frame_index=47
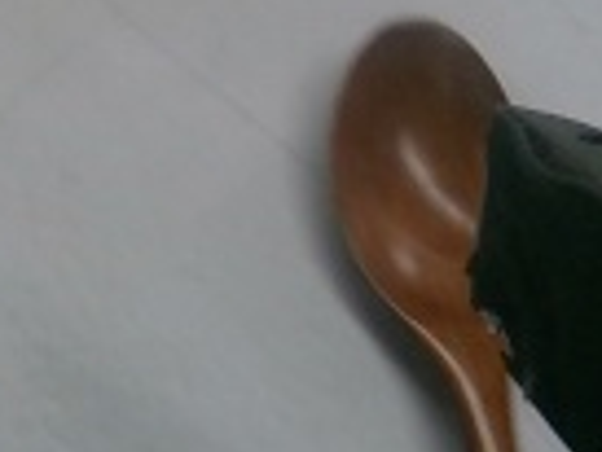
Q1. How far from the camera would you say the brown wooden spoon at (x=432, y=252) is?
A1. 8.0 in.

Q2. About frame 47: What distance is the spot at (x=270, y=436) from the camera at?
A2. 7.6 in.

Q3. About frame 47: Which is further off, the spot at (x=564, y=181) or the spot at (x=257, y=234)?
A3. The spot at (x=257, y=234).

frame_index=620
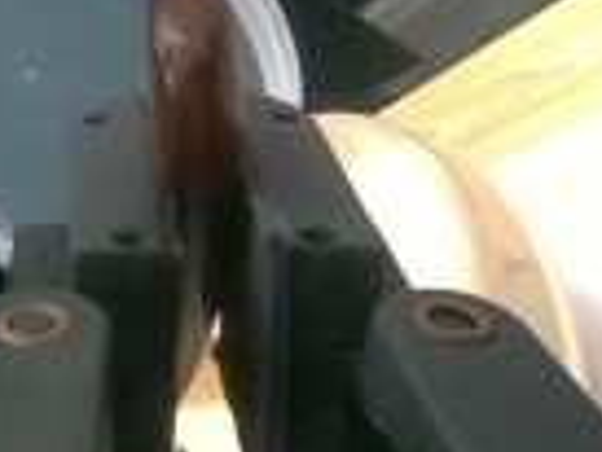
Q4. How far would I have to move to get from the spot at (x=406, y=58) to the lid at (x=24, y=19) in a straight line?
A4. 67.4 in.

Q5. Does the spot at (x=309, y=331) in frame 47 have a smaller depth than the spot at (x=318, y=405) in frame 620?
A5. No.

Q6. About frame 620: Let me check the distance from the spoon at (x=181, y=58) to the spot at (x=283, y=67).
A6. 4.4 in.

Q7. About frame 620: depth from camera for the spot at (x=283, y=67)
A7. 7.8 in.

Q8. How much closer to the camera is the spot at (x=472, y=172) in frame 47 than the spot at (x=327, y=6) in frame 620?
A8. 67.3 in.

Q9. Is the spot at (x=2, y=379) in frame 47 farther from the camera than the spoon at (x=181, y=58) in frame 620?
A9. Yes.

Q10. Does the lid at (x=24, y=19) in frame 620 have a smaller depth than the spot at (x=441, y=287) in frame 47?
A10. No.

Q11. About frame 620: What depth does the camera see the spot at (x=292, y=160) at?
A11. 3.7 in.

